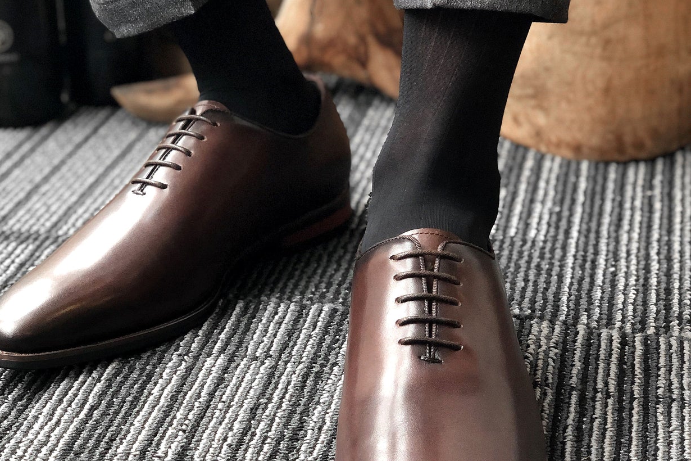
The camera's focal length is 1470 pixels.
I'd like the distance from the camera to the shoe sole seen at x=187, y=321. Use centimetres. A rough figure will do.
about 84 centimetres
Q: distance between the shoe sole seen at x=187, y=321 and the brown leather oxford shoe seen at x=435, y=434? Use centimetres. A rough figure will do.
about 21 centimetres
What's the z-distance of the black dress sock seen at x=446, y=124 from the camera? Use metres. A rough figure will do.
about 0.77 metres
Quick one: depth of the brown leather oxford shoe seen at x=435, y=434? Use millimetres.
about 684 millimetres
